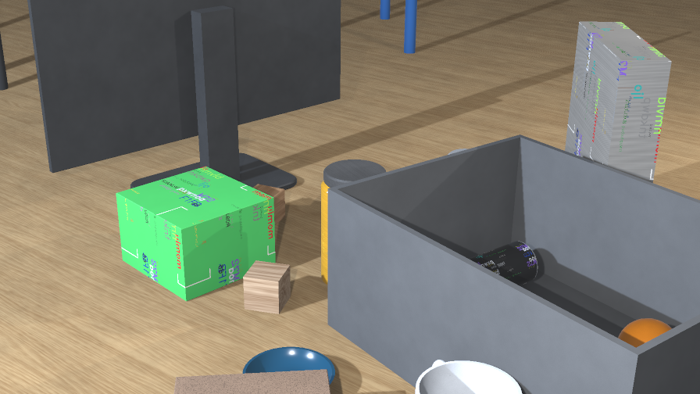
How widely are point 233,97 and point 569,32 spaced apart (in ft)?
4.389

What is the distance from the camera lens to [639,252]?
3.370 feet

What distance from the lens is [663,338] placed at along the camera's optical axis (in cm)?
70.7

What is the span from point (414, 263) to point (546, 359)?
0.566 feet

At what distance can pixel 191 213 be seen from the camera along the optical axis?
42.85 inches

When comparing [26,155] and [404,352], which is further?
[26,155]

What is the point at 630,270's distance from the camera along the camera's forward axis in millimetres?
1044

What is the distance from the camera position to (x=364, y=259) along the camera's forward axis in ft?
3.120

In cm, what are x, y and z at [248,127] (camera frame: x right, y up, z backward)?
(-18.9, 13.0, -167.9)

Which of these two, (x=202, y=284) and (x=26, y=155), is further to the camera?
(x=26, y=155)

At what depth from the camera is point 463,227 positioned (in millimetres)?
1124

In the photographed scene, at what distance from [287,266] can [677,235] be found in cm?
44.3

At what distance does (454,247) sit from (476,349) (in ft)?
0.978

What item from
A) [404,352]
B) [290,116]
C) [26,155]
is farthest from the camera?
[290,116]

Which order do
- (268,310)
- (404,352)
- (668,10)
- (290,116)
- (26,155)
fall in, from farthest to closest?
(668,10) > (290,116) > (26,155) > (268,310) > (404,352)

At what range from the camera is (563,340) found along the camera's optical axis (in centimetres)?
74.4

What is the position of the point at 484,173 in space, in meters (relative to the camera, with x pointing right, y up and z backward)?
(0.166, 0.029, -1.114)

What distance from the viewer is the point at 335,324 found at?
1.029 meters

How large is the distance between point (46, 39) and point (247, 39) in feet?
1.042

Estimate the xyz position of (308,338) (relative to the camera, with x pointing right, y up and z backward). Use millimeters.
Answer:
(-46, -158, -1016)

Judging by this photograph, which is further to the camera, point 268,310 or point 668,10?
point 668,10

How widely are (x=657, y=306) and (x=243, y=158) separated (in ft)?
2.411

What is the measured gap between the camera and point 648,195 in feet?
3.276
